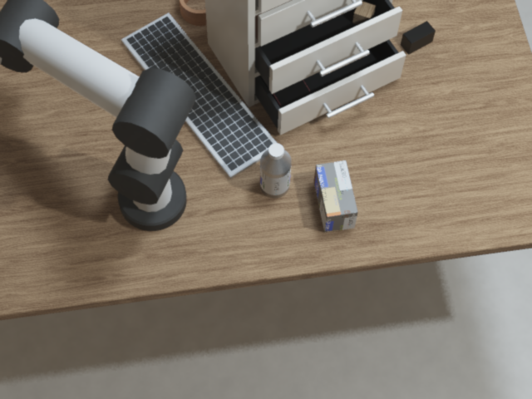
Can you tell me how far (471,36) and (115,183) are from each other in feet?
3.002

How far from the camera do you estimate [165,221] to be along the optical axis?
2.030 m

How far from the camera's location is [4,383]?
2.798 m

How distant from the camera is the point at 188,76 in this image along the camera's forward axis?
7.233 feet

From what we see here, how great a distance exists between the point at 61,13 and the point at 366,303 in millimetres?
1236

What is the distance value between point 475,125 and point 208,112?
58.8 cm

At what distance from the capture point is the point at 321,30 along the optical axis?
2132 millimetres

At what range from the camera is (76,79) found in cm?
179.7

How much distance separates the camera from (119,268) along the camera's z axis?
79.46 inches

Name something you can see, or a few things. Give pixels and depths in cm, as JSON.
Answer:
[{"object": "bottle", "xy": [275, 171], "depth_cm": 199.3}]

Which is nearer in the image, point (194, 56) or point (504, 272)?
point (194, 56)

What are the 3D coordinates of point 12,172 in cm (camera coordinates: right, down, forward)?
(-54.3, -5.8, 211.2)

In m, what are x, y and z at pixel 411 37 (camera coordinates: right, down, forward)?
(0.327, -0.364, 2.225)

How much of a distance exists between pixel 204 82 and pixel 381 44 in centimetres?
40.5

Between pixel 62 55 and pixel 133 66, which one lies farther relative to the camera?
pixel 133 66

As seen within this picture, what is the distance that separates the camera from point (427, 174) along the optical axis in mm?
2124

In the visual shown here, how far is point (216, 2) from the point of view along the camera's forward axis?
6.715 feet

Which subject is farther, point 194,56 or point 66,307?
point 194,56
